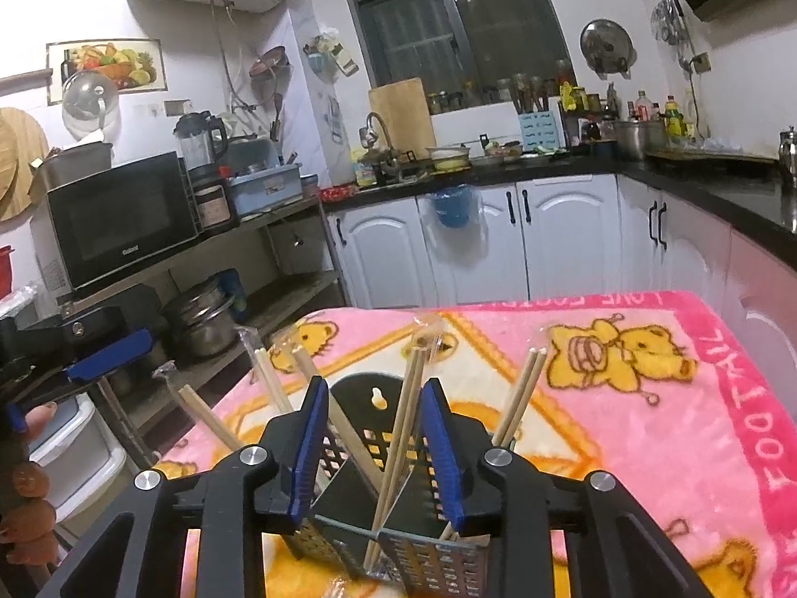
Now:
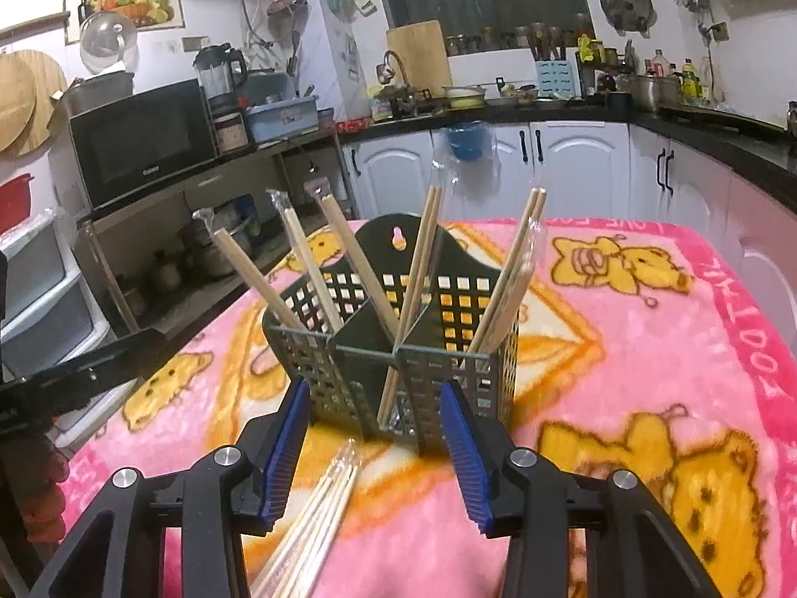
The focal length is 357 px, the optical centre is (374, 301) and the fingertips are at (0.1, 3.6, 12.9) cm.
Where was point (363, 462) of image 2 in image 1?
out of view
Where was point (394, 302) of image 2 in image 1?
[376, 454]
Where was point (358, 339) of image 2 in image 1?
[339, 507]
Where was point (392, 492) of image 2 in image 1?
out of view
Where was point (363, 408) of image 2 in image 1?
[347, 558]
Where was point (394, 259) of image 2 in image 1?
[375, 417]
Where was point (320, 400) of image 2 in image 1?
[304, 544]
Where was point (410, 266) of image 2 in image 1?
[392, 428]
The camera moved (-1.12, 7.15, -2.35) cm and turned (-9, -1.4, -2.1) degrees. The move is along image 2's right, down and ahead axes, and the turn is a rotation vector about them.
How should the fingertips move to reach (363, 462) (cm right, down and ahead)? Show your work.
Match in image 1: out of view, so can't triangulate
Estimated depth ≈ 25.9 cm
Right of the camera ≈ -0.9 cm
Down from the camera ≈ 12.6 cm
From the fingertips = (right, down, depth) - fingertips = (-0.9, 12.6, 25.9) - (0.1, 3.6, 12.9) = (-1.0, 9.0, 13.0) cm
Between the fingers? no
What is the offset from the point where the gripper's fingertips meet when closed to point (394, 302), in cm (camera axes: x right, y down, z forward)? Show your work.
Match in image 1: (376, 454)
Lens distortion: too large to triangulate
Estimated depth ≈ 28.1 cm
Right of the camera = (x - centre x) × depth / focal length = (394 - 374) × 28.1 / 357 = 1.6 cm
Down from the camera = (y - centre y) × depth / focal length = (302 - 301) × 28.1 / 357 = 0.1 cm
From the fingertips = (right, down, depth) - fingertips = (1.6, 0.1, 28.1) - (0.1, 3.6, 12.9) = (1.5, -3.5, 15.2) cm
Between the fingers? no
